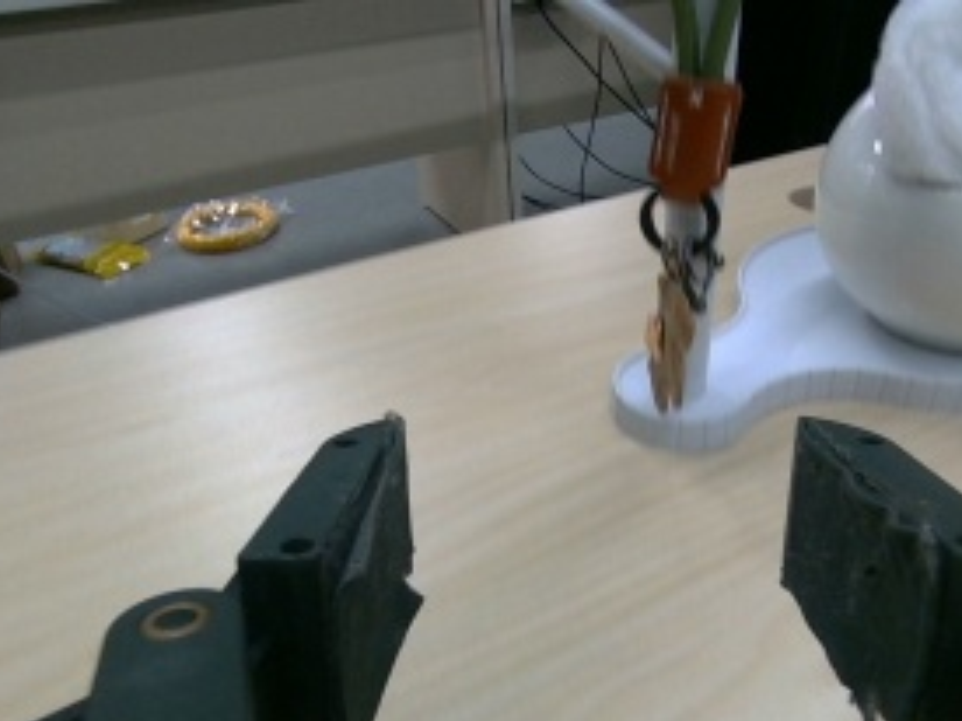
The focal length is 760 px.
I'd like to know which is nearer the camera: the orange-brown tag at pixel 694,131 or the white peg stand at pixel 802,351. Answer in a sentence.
Of the orange-brown tag at pixel 694,131 and the white peg stand at pixel 802,351, the shallower in depth is the orange-brown tag.
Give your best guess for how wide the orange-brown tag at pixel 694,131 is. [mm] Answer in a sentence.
The true width of the orange-brown tag at pixel 694,131 is 24 mm.
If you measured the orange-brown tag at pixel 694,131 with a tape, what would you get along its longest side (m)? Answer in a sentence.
Tip to tip, the orange-brown tag at pixel 694,131 measures about 0.037 m.
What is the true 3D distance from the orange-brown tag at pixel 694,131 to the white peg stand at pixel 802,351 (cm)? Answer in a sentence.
Measured in 3D, the distance from the orange-brown tag at pixel 694,131 to the white peg stand at pixel 802,351 is 12.7 cm.
